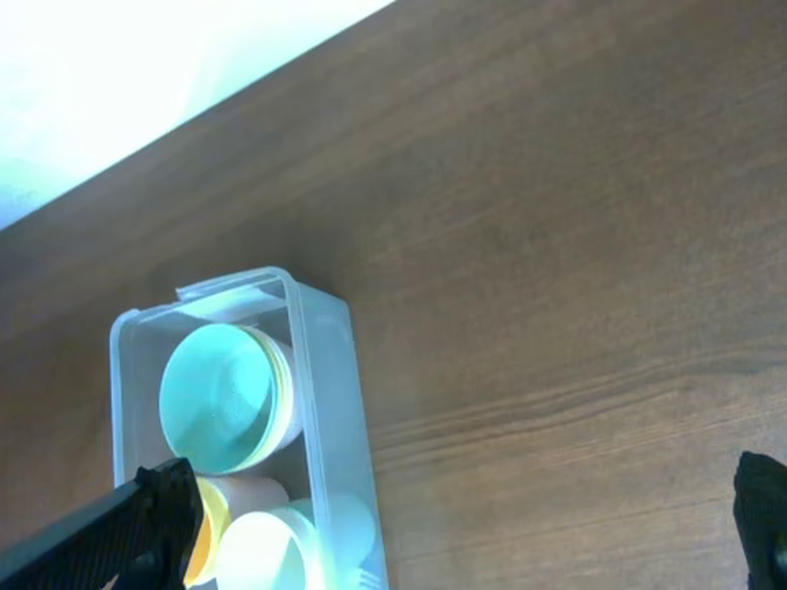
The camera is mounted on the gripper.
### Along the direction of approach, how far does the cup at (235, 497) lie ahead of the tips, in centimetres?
22.1 centimetres

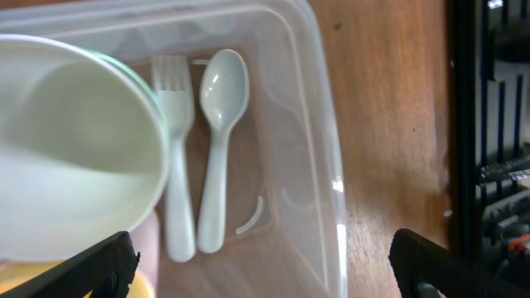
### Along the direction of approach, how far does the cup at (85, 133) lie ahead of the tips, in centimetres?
8.9 centimetres

